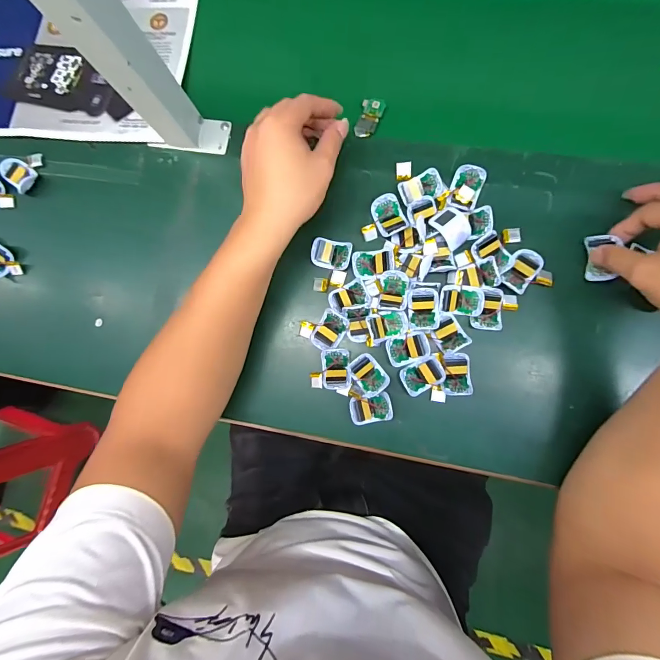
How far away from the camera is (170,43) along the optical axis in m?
0.458

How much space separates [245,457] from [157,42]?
558 mm

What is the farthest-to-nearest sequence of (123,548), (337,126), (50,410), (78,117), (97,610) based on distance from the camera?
(50,410), (78,117), (337,126), (123,548), (97,610)

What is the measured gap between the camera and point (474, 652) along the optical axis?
280mm

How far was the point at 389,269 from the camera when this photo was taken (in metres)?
0.389

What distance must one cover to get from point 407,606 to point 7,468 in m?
1.107

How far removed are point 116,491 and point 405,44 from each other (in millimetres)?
538

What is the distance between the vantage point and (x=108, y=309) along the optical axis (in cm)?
94.6

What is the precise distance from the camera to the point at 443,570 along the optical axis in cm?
50.0

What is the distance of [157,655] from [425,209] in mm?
412

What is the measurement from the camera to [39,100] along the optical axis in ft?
1.538

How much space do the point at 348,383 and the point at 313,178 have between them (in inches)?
7.95

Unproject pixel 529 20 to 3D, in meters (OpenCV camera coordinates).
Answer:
(0.221, -0.343, 0.412)

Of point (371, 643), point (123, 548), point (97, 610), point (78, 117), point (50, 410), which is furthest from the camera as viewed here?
point (50, 410)

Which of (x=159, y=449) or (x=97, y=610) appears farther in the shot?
(x=159, y=449)

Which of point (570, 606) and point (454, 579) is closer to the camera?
point (570, 606)

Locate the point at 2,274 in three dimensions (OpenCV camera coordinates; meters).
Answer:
(-0.399, -0.067, 0.453)

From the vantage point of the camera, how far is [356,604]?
0.315 metres

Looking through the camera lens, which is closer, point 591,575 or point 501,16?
point 591,575

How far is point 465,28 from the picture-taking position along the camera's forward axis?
412 mm

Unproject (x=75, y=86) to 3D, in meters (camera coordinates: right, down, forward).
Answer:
(-0.318, -0.304, 0.464)

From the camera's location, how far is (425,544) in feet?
1.662

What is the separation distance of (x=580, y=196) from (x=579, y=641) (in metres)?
0.391
